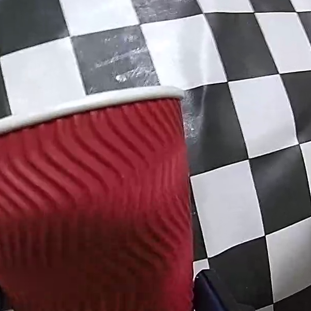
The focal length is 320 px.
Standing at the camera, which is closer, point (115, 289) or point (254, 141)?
point (115, 289)

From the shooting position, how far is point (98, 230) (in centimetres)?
7.2

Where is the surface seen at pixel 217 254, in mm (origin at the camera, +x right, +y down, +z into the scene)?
(29, 43, 136)

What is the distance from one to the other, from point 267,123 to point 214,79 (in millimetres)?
33

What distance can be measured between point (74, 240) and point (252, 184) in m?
0.096

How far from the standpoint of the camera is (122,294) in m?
0.077

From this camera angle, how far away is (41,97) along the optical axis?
126mm

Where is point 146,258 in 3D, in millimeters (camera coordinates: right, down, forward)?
(-2, 26, 78)

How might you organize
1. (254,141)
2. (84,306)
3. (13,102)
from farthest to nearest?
(254,141) > (13,102) > (84,306)

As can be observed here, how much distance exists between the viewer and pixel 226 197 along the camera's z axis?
0.139 meters

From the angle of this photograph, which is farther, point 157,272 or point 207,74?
point 207,74

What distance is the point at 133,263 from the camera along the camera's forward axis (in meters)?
0.076

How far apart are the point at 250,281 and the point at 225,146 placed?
0.064 metres

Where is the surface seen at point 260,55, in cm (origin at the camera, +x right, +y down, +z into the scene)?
(5.4, -5.0, 14.9)

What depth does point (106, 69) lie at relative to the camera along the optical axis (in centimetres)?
13.3

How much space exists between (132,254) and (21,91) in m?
0.087

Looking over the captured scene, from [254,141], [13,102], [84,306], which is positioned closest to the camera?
[84,306]

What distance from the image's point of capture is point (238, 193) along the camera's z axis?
0.459ft

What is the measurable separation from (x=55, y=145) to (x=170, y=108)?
0.103ft

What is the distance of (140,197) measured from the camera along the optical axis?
7.6 centimetres

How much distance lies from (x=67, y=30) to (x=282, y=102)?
107 millimetres

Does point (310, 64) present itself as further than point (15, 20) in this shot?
Yes

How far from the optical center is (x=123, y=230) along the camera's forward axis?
2.92 inches
